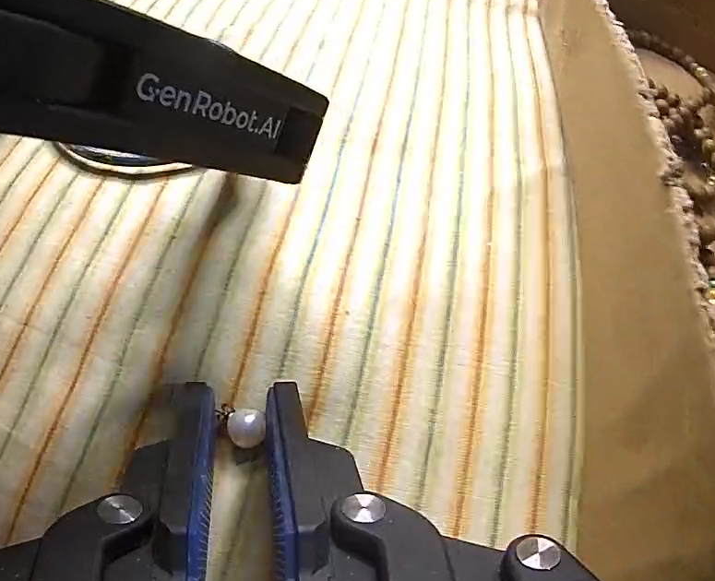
Figure out whether point (239, 449) or point (149, 535) is nearer the camera.
Answer:
Point (149, 535).
Estimate the distance between the camera and point (280, 28).
Answer:
20.0cm.
Please tell me the depth of point (534, 505) as seen from the camera.
Answer:
12.2cm.
How far away from the viewer does point (398, 512) sit?
Answer:
8.4cm.
Is point (264, 552) less than 20cm from the camera? Reply YES or NO.
Answer:
YES.
Give the depth of point (65, 27) relative to the camera.
Answer:
5.8cm.
